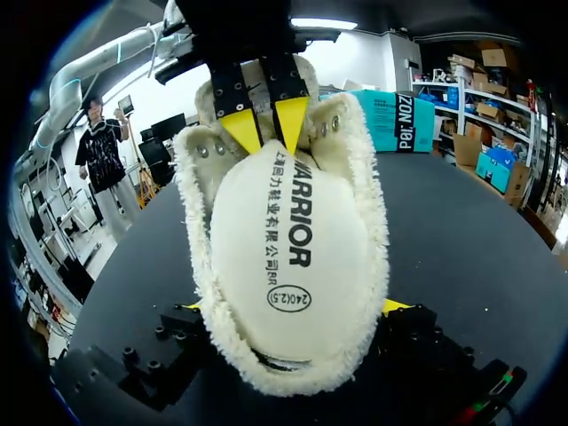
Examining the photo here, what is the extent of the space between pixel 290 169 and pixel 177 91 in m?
3.627

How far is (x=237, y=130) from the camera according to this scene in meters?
0.088

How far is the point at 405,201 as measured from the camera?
0.201 meters

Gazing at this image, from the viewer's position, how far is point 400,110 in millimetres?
309

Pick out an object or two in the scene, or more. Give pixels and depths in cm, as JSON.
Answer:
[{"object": "insole", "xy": [284, 257], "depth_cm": 6.9}]

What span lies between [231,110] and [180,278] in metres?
0.138

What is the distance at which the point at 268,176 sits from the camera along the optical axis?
0.254 feet

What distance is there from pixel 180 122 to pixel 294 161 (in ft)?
10.919

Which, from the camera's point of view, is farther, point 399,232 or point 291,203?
point 399,232

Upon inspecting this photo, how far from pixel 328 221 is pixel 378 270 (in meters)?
0.028

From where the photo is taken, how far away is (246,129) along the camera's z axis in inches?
3.49

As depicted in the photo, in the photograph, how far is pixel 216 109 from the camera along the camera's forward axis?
84mm

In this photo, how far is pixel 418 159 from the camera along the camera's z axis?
34.0 cm

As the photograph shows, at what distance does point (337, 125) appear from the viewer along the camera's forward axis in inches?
3.43

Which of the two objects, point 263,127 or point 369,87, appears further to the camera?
point 369,87

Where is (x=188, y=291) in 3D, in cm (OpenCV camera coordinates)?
(-8.6, 5.2, 12.5)

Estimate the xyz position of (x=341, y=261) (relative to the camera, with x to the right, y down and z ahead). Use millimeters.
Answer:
(17, 13, 69)

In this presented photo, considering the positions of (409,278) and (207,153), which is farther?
(409,278)
